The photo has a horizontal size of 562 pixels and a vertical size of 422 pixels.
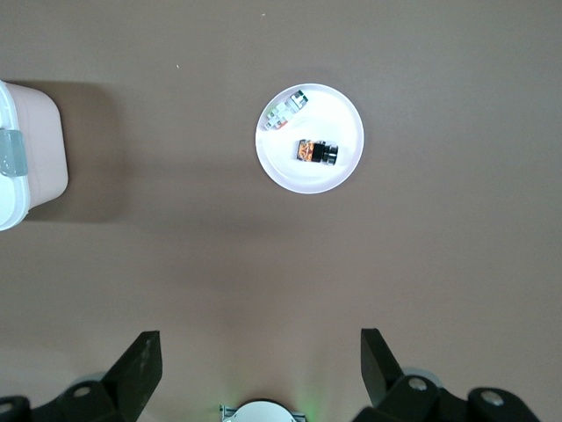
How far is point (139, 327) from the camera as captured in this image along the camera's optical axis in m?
0.71

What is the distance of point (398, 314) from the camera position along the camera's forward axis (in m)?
0.66

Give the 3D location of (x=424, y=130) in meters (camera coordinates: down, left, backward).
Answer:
(-0.140, -0.242, -0.578)

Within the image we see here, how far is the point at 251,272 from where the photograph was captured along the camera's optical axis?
661 millimetres

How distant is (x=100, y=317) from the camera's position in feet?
2.33

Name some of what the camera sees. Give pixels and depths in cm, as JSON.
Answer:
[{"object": "switch", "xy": [316, 152], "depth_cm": 57.9}]

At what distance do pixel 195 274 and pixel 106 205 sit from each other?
8.47 inches

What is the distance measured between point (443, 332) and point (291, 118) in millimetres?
507

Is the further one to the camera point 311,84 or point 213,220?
point 213,220

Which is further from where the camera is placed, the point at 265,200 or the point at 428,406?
the point at 265,200

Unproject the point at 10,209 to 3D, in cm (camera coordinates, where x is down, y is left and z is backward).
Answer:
(-0.4, 40.2, -49.7)

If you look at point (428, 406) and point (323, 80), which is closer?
point (428, 406)

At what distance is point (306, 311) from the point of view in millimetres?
674

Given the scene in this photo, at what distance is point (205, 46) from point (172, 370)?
650 mm

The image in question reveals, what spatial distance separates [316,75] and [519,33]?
0.32 meters

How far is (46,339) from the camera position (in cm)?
73.2

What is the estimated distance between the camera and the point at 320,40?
554 millimetres

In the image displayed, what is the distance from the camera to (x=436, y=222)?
0.61m
